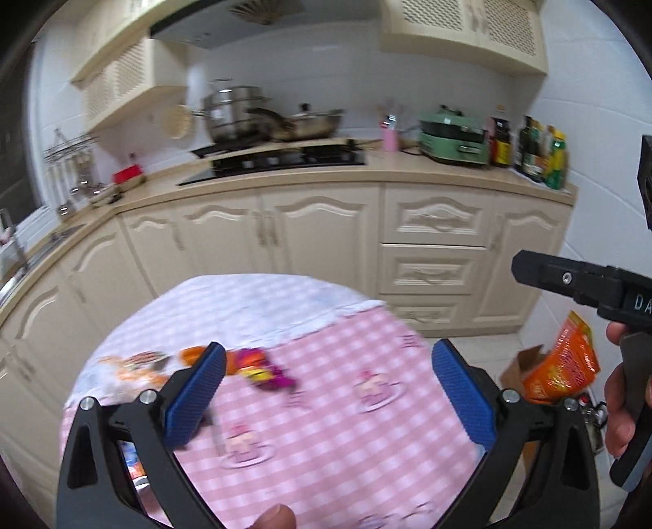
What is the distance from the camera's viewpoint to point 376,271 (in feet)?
3.037

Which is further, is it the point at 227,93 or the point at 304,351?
the point at 227,93

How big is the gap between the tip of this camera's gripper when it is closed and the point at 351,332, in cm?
19.7

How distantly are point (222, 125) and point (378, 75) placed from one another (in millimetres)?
769

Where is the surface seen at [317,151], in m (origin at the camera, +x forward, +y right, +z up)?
(0.960, -0.043, 0.499)

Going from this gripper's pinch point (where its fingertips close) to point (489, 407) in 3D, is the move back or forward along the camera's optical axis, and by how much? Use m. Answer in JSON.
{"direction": "back", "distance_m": 0.071}

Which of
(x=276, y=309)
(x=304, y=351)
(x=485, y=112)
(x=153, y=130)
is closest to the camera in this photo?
(x=304, y=351)

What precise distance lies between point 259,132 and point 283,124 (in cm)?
25.0

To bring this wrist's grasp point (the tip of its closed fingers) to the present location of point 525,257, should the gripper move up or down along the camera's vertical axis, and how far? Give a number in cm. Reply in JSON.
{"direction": "up", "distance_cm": 4.3}

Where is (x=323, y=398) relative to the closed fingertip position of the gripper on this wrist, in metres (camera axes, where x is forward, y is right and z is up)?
(0.115, -0.004, -0.101)

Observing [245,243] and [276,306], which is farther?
[245,243]

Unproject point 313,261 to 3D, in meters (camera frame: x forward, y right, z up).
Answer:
(0.931, -0.055, 0.041)

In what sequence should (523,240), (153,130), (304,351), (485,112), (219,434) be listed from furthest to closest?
1. (153,130)
2. (485,112)
3. (523,240)
4. (304,351)
5. (219,434)

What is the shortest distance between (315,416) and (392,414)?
0.260 feet

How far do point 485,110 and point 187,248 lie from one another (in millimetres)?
1613

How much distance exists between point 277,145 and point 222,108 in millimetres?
330

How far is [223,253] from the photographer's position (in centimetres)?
96.1

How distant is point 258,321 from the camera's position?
1.137 feet

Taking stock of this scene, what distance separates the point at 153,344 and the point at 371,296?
82.0cm

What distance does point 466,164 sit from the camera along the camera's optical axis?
0.778 metres

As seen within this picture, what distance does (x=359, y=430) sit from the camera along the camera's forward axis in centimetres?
21.1

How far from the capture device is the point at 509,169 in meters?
0.838

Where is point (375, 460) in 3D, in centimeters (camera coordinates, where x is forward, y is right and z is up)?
(18.3, 4.4, -17.5)

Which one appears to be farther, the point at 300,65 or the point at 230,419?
the point at 300,65

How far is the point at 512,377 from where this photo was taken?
2.501 feet

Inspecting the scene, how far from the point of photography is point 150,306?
1.257 ft

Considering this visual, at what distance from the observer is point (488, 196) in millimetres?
691
